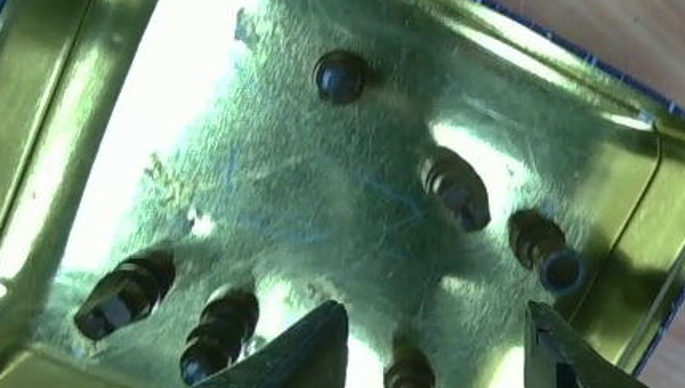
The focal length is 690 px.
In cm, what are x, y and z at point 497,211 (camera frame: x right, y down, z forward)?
(4.9, 0.5, 21.1)

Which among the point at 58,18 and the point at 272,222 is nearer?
the point at 58,18

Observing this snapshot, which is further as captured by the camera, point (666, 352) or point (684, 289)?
point (666, 352)

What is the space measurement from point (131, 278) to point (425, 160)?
8.9 cm

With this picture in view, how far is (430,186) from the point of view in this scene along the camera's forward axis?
0.206m

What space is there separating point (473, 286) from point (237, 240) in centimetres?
7.5

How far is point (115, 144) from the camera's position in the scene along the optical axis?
211 mm

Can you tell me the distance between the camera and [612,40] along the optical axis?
201 mm

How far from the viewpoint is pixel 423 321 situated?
22.0cm

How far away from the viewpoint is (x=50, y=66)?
0.199 m

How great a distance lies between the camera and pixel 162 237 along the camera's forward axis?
217mm

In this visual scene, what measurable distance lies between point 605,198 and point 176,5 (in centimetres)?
13.9

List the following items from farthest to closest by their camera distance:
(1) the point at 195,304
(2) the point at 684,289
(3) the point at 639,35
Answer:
(1) the point at 195,304 → (3) the point at 639,35 → (2) the point at 684,289

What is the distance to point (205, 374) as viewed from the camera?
18.0 centimetres

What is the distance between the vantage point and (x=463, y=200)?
0.178m

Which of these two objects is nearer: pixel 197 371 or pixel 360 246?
pixel 197 371

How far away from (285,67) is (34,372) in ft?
0.401

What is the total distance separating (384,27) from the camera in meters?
0.201

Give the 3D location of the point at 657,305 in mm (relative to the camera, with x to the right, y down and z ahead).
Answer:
(81, 29, 166)

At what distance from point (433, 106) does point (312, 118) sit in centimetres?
3.6

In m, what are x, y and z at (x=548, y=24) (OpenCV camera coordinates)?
(0.062, -0.051, 0.201)

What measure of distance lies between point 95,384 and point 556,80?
0.171 m

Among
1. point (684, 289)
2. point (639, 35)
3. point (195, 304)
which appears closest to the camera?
point (684, 289)
